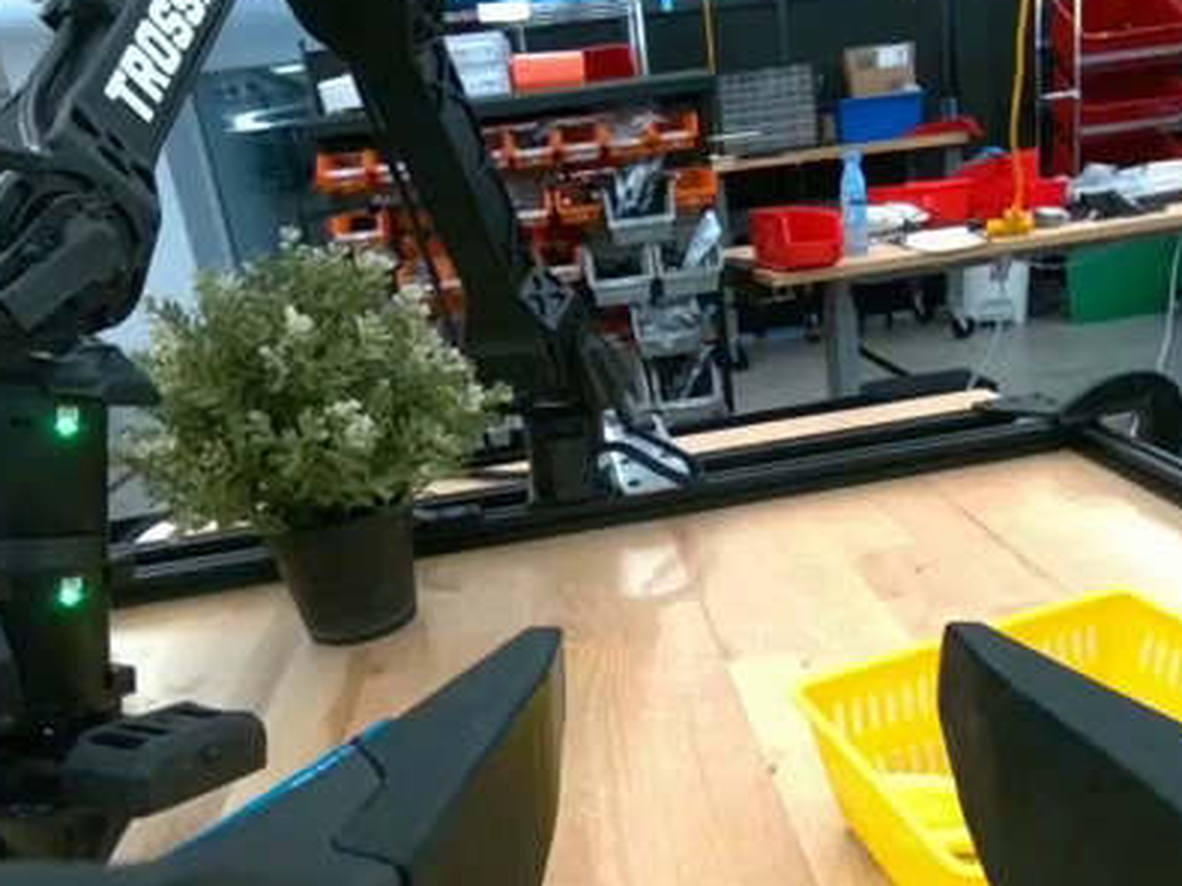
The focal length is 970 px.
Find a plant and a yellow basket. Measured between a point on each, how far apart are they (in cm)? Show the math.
Plant: pixel (330, 408), depth ≈ 46.6 cm
Yellow basket: pixel (1108, 633), depth ≈ 38.1 cm
Difference in the image plane ≈ 35.1 cm
Depth difference = 46.6 - 38.1 = 8.5 cm
Straight-line distance = √(difference in the image plane² + depth difference²) = √(35.1² + 8.5²) = 36.1 cm
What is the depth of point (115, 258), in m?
0.33
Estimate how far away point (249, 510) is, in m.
0.49
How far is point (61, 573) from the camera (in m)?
0.32
